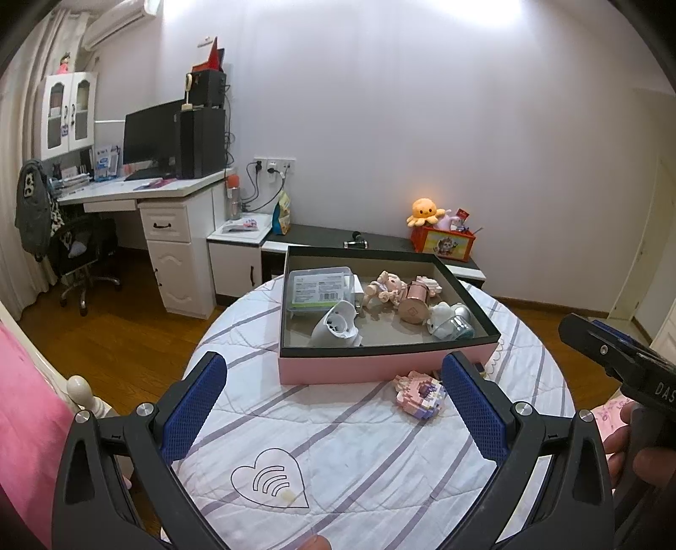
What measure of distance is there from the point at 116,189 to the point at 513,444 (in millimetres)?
1690

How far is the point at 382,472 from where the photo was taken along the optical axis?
7.51 inches

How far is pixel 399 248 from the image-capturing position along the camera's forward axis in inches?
54.95

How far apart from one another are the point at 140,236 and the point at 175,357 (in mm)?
1234

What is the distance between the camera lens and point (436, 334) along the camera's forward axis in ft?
1.036

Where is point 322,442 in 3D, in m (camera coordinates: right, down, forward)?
(-0.009, 0.159, 0.216)

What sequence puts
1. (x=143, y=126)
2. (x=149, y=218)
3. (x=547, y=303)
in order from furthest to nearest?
(x=547, y=303) → (x=143, y=126) → (x=149, y=218)

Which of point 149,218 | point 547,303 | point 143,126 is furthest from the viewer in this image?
point 547,303

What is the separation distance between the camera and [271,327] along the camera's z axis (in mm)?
351

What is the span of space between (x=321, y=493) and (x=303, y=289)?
0.834 feet

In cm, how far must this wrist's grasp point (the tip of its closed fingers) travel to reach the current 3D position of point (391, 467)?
16.9

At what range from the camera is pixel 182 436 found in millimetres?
63

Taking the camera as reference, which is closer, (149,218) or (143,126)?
(149,218)

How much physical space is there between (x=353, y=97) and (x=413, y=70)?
384mm

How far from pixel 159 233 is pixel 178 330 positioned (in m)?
0.533

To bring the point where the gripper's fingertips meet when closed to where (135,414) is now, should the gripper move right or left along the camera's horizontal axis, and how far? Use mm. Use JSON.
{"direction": "left", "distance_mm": 62}

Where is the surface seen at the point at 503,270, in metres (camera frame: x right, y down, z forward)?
(1.243, -0.056, 1.595)

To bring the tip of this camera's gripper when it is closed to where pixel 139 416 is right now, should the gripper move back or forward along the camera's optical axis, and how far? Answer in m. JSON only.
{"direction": "back", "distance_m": 0.074}

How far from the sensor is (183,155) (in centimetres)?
104.6

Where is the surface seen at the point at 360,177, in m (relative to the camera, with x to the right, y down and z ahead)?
(0.161, -0.566, 1.395)

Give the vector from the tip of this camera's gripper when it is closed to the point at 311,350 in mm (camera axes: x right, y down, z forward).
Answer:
(-20, 37, 123)

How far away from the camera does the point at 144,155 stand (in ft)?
3.943

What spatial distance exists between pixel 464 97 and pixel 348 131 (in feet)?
2.372

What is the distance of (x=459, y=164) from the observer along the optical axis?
4.225 ft

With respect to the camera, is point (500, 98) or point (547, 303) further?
point (547, 303)

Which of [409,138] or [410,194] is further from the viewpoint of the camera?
[410,194]

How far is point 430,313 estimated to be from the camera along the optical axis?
14.20 inches
